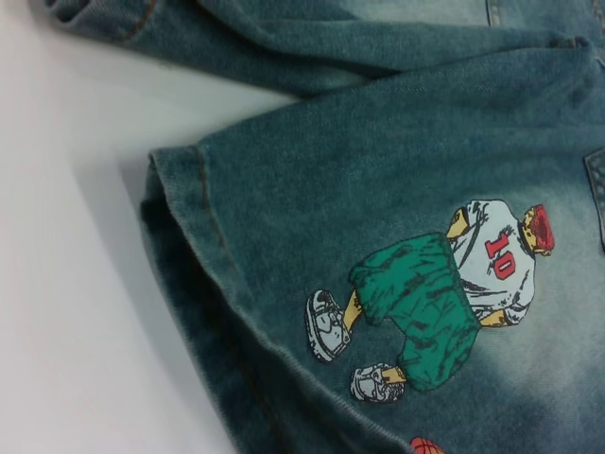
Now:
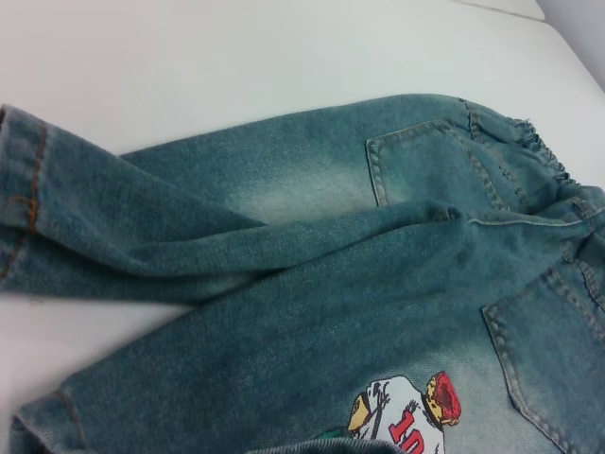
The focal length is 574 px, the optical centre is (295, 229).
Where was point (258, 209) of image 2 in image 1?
[372, 16]
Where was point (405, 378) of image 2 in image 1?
[504, 204]
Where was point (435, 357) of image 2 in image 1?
[535, 191]
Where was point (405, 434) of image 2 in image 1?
[499, 253]
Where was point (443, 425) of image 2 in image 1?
[536, 253]
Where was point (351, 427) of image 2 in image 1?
[449, 235]
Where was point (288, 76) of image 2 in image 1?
out of view
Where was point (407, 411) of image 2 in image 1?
[503, 234]
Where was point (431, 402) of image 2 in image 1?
[527, 230]
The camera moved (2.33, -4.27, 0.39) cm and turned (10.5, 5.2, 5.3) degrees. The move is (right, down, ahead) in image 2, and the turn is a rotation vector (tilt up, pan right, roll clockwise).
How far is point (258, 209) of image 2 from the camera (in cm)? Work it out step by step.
Match in image 1: (372, 16)
Lens distortion: small
Without the rotation = (372, 16) rotated by (-10.5, -5.2, -5.3) degrees = (303, 127)
Parallax in y = 127 - 209 = -82 px
Pixels from centre = 127 - 229 = -102 px
Depth = (focal length · move down - pixels from centre · move ahead) / parallax = (574 · (-4.27) - (-102) · 0.39) / (-82) = (-2450.98 - (-39.78)) / (-82) = -2411.2 / (-82) = 29.4 cm
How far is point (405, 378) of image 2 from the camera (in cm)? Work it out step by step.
Match in image 1: (504, 204)
Lens distortion: small
Without the rotation = (504, 204) rotated by (-10.5, -5.2, -5.3) degrees = (449, 292)
Parallax in y = 292 - 378 = -86 px
Pixels from centre = 292 - 229 = 63 px
Depth = (focal length · move down - pixels from centre · move ahead) / parallax = (574 · (-4.27) - 63 · 0.39) / (-86) = (-2450.98 - 24.57) / (-86) = -2475.55 / (-86) = 28.8 cm
